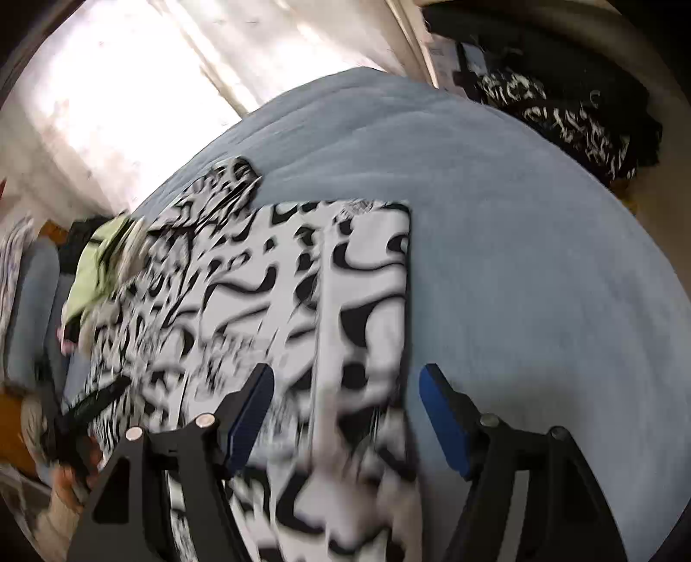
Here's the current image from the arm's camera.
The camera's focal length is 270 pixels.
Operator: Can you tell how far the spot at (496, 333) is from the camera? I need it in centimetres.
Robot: The camera is 15.6 cm from the spot at (496, 333).
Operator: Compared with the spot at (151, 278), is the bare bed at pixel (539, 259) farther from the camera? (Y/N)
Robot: N
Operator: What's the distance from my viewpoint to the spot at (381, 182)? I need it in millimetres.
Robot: I'd estimate 292 mm.
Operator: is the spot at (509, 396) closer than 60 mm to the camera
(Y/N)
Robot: N
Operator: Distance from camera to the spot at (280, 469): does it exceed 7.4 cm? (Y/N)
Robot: Y
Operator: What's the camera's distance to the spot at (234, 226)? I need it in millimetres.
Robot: I'd estimate 367 mm.
